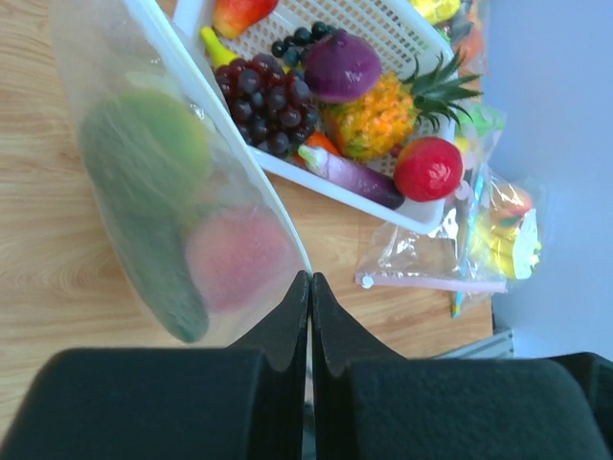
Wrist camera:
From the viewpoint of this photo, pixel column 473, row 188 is 56.4 cm away.
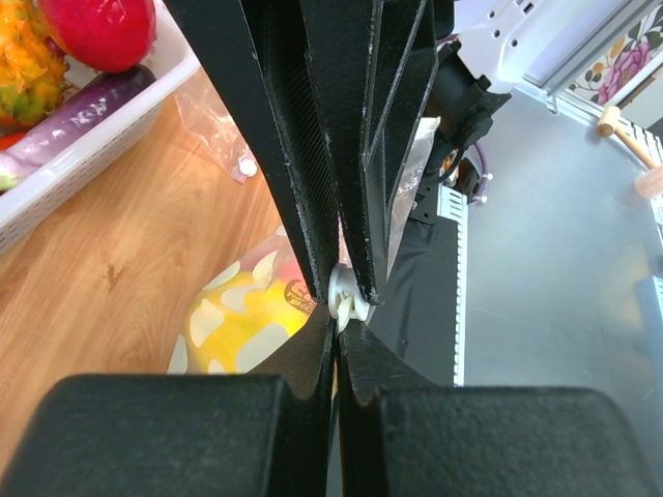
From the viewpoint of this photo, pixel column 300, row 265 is 10.3 cm away.
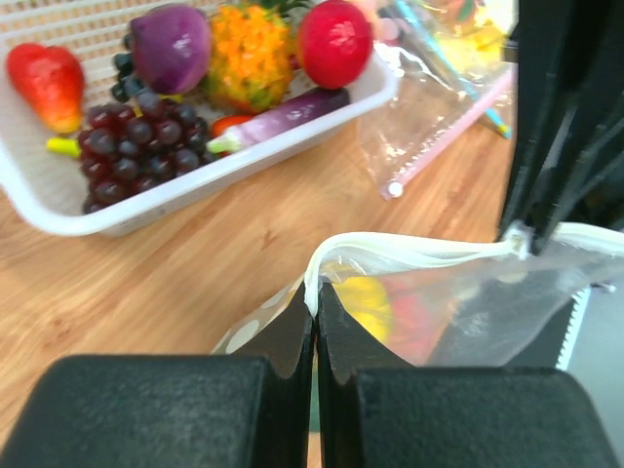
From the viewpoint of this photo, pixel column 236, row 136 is 34.3 cm away.
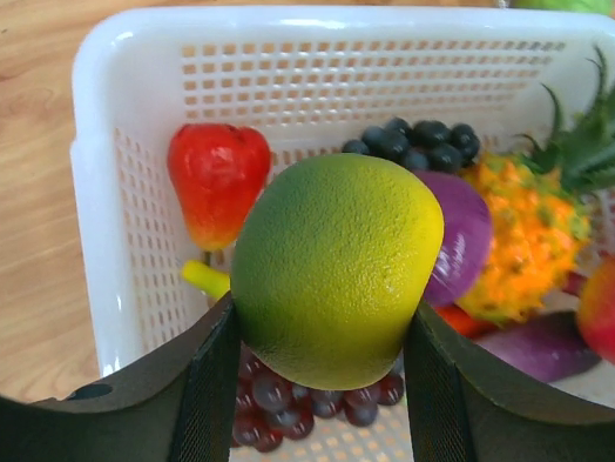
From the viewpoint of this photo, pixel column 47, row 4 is 31.1 cm away.
